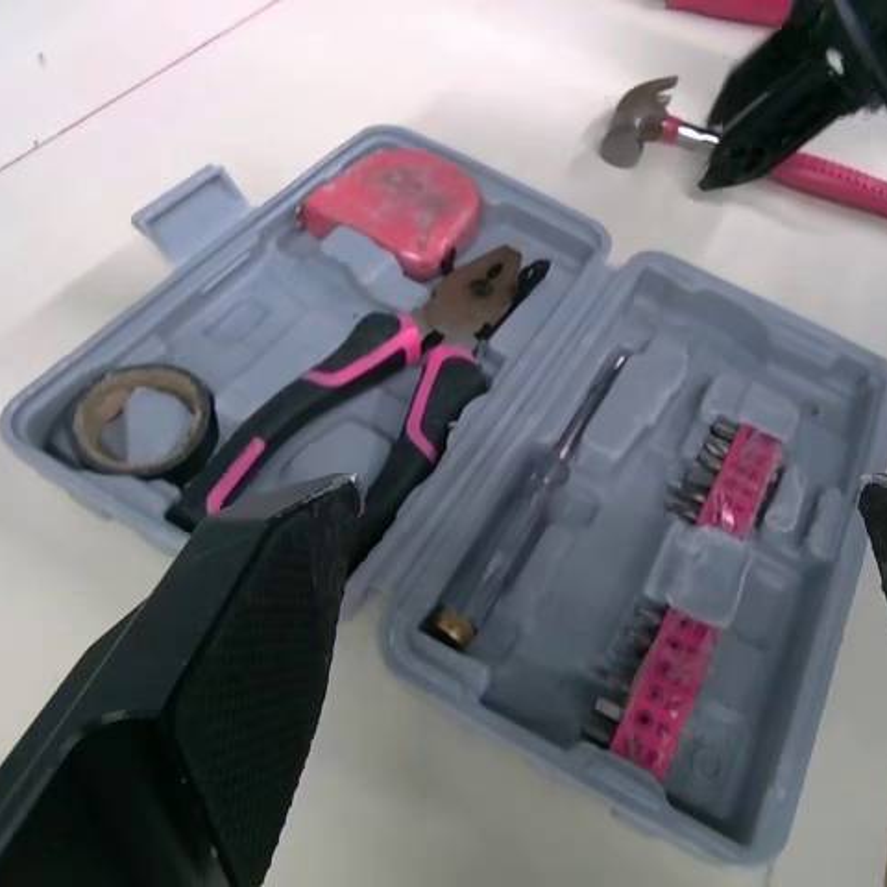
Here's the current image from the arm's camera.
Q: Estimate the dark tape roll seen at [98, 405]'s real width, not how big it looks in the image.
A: About 0.044 metres
